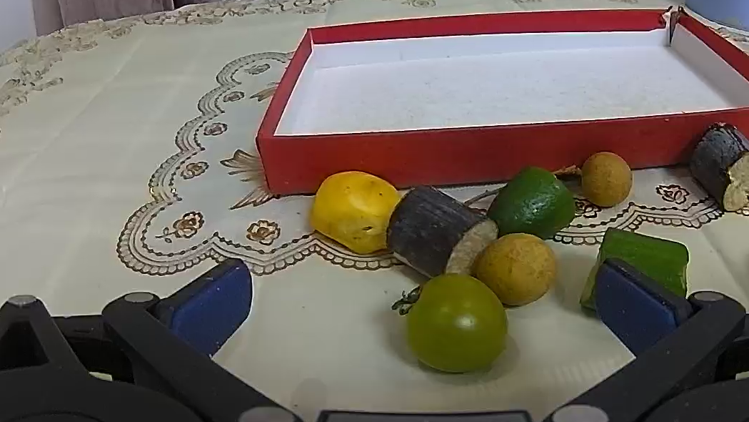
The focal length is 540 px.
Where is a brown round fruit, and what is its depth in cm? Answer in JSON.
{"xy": [515, 267], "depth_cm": 19.5}
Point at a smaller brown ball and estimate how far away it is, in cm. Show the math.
Location: (607, 179)
Endpoints: (606, 152), (606, 207)
Size in pixels = 207 − 152 = 55 px
Physical size ≈ 2.7 cm
Depth = focal length × physical size / size in pixels = 540 × 2.7 / 55 = 26.5 cm
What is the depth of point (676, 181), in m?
0.267
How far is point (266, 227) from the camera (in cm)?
25.2
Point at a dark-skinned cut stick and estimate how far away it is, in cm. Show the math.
Location: (436, 239)
Endpoints: (395, 208), (476, 259)
Size in pixels = √((476 − 395)² + (259 − 208)²) = 96 px
Physical size ≈ 3.8 cm
Depth = focal length × physical size / size in pixels = 540 × 3.8 / 96 = 21.4 cm
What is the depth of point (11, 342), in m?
0.071
